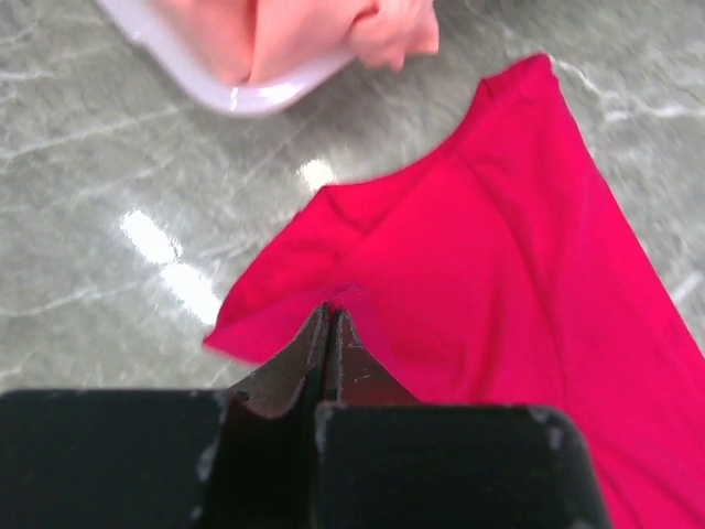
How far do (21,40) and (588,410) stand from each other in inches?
18.72

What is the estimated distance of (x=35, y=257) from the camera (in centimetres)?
29.1

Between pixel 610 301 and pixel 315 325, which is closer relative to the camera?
pixel 315 325

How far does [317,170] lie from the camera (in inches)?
11.88

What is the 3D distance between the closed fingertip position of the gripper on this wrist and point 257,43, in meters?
0.12

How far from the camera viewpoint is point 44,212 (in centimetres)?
28.9

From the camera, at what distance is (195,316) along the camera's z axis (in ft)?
0.99

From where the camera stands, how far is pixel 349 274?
30.1 cm

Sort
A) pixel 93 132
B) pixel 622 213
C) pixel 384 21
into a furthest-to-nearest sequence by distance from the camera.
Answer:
pixel 622 213, pixel 93 132, pixel 384 21

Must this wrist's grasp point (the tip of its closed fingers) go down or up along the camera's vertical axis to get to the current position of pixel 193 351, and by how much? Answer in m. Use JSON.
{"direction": "down", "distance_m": 0.042}

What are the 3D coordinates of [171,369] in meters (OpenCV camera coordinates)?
(-0.128, 0.073, 0.305)

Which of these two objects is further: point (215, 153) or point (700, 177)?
point (700, 177)

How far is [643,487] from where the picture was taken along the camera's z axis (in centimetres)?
33.6

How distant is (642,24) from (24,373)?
0.51 m

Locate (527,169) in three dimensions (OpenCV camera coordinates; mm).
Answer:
(124, -69, 302)

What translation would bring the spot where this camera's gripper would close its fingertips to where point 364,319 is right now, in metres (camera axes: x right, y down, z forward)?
(0.015, 0.019, 0.157)

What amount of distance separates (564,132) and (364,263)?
168 mm

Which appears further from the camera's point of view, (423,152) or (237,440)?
(423,152)

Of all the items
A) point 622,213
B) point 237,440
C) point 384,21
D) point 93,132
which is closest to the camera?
point 237,440

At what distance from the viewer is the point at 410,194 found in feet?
0.97

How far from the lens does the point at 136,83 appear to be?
11.32 inches

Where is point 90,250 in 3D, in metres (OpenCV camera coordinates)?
(-0.179, -0.011, 0.294)

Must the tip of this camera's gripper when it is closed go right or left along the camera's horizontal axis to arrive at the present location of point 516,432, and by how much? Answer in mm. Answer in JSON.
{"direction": "right", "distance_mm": 18}

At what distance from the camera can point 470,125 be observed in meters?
0.30

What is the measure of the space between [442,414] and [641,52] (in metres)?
0.39

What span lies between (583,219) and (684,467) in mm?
214

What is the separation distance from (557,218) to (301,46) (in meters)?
0.22
